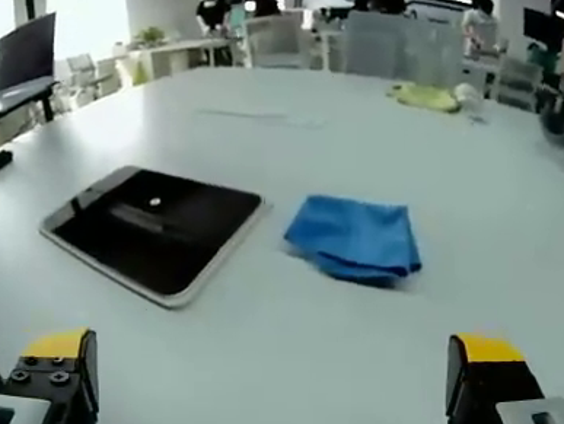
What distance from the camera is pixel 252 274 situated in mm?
247

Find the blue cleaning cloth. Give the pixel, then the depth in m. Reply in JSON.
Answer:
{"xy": [354, 239], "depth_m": 0.267}

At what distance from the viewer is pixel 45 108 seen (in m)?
0.81

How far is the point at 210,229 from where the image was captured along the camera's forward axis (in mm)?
288

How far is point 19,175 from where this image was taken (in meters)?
0.40

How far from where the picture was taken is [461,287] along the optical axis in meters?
0.23

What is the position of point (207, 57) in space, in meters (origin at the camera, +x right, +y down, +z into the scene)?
(-1.099, -2.338, 4.128)

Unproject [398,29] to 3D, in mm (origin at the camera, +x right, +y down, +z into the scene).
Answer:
(460, -687, 965)

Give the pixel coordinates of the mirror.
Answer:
(156, 229)

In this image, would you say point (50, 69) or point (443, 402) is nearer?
point (443, 402)

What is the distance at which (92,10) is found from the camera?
11.604 ft

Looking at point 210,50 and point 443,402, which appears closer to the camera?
point 443,402

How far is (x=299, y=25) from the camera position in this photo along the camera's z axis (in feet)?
6.41

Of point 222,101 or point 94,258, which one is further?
point 222,101

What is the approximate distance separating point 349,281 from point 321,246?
1.53 inches

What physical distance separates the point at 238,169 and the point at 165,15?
6349 mm

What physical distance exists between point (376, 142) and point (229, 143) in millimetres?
242

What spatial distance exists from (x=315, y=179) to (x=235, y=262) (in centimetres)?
16.7

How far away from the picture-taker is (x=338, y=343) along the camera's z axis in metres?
0.19
